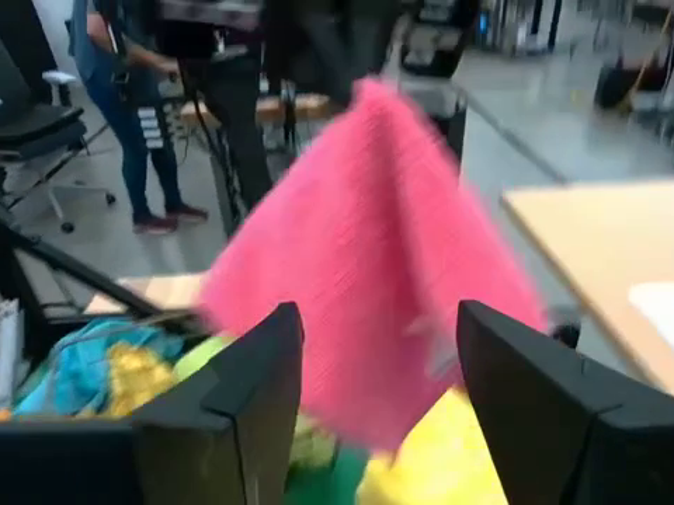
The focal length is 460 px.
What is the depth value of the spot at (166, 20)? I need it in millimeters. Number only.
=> 231
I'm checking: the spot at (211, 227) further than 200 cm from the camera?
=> Yes.
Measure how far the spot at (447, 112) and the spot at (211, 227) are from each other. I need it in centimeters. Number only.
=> 152.2
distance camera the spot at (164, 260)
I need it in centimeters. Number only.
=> 232.6
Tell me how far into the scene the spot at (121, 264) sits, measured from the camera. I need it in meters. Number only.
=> 2.317
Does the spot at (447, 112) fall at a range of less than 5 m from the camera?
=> Yes.
